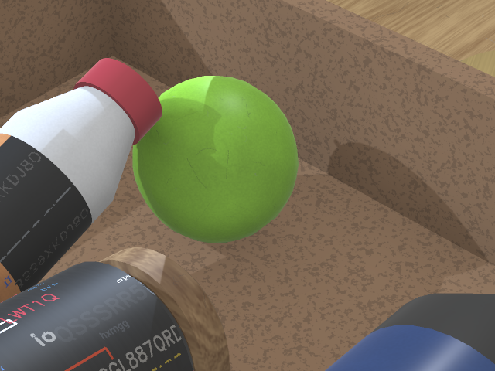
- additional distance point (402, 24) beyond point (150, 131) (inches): 6.4
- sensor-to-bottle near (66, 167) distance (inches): 14.6
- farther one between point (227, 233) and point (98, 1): point (98, 1)
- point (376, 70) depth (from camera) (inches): 17.1
